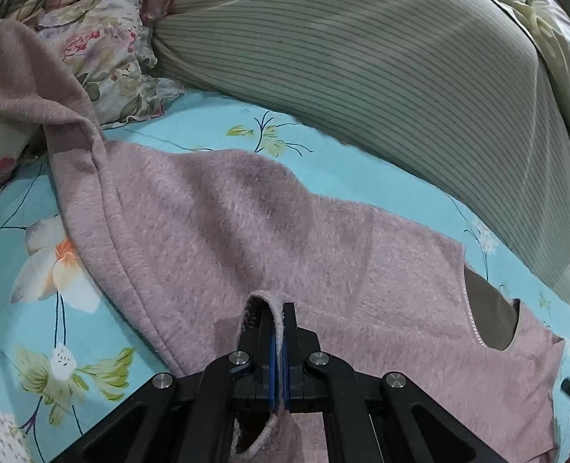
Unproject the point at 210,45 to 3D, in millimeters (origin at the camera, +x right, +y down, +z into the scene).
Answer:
(-113, -297, 298)

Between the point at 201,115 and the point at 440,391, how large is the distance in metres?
0.399

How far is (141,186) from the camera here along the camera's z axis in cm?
18.6

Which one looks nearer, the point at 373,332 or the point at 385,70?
the point at 373,332

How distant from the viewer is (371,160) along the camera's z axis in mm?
331

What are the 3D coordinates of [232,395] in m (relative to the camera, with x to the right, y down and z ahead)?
(-0.016, 0.050, 0.063)

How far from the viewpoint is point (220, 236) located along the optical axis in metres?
0.173

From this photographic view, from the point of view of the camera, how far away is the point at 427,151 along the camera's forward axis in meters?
0.321

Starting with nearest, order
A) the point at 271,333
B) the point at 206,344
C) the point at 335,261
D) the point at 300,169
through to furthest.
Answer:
the point at 271,333, the point at 206,344, the point at 335,261, the point at 300,169

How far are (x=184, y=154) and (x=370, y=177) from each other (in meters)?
0.226

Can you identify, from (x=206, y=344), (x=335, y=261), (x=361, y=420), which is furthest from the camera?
(x=335, y=261)

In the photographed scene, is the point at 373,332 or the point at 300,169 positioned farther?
the point at 300,169

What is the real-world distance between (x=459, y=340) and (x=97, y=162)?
37.2cm

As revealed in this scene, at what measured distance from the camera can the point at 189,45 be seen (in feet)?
0.985

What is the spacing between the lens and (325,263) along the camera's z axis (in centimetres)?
18.9

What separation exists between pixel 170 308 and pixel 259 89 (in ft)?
1.087

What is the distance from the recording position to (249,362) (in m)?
0.074

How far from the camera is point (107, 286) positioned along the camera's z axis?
0.132 m

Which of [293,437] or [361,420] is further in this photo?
[293,437]

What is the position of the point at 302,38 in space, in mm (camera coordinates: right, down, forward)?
(27, -269, 267)

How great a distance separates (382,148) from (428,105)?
4.05 inches

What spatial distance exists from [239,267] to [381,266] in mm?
121

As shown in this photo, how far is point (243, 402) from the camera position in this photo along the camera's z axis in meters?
0.063
